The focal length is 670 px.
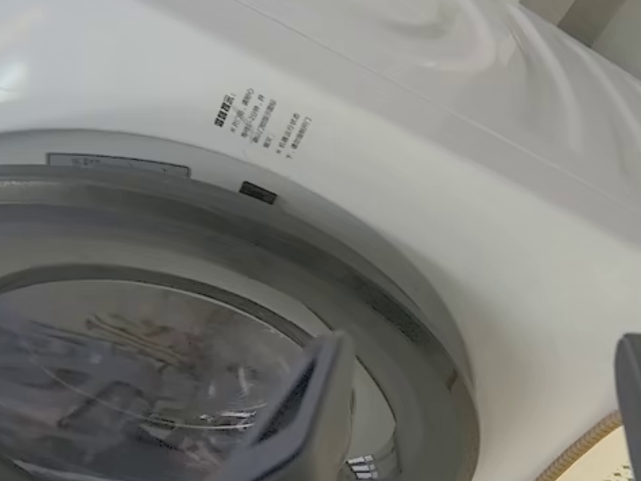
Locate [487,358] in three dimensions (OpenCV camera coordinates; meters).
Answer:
(0.119, 0.086, 0.464)

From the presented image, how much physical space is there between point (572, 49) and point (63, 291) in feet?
1.82

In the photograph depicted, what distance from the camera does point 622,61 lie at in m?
0.96

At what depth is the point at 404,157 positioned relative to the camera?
1.230 ft

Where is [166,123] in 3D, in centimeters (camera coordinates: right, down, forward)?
(-7.9, -6.0, 38.1)

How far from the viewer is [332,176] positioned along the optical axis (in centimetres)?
38.8

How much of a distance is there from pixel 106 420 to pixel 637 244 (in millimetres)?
443

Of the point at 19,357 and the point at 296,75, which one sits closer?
the point at 296,75

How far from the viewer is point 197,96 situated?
368 mm

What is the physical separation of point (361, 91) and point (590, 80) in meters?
0.37

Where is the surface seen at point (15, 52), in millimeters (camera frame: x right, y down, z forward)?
(-144, -90, 365)

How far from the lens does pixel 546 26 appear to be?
72.3 centimetres

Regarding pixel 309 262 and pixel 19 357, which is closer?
pixel 309 262

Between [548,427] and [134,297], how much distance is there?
32.6 cm

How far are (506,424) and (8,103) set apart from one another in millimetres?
393

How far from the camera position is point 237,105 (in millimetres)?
368

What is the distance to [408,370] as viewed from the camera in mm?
414

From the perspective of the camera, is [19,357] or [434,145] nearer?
[434,145]

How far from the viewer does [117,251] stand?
1.328 ft

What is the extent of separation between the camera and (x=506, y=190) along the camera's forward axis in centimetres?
38.1

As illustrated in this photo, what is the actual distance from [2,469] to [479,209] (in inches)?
17.24
